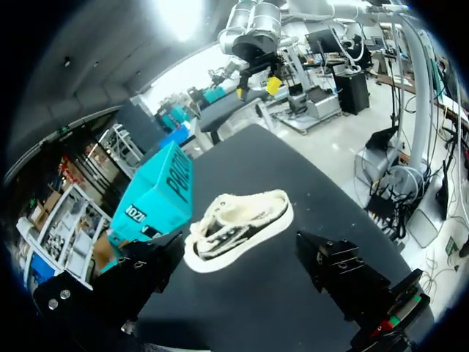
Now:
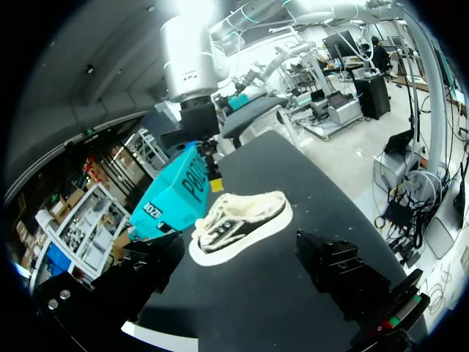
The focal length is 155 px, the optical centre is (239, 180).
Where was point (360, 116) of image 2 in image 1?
[339, 111]
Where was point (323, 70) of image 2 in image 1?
[303, 64]
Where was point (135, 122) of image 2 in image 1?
[109, 117]
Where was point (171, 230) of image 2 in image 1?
[157, 234]
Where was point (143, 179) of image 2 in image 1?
[118, 176]
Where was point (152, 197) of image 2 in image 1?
[134, 199]
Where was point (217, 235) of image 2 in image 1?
[218, 242]
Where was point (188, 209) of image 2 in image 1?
[174, 210]
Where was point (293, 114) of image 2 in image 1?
[269, 108]
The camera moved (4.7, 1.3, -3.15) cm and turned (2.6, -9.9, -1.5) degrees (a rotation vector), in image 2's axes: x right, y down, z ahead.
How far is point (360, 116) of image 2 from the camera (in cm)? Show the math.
Same point in image 1: (339, 111)
Lens distortion: too large to triangulate
Depth ≈ 144.5 cm
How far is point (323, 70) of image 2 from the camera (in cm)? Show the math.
Same point in image 1: (303, 64)
Lens distortion: too large to triangulate
Depth ≈ 149.3 cm
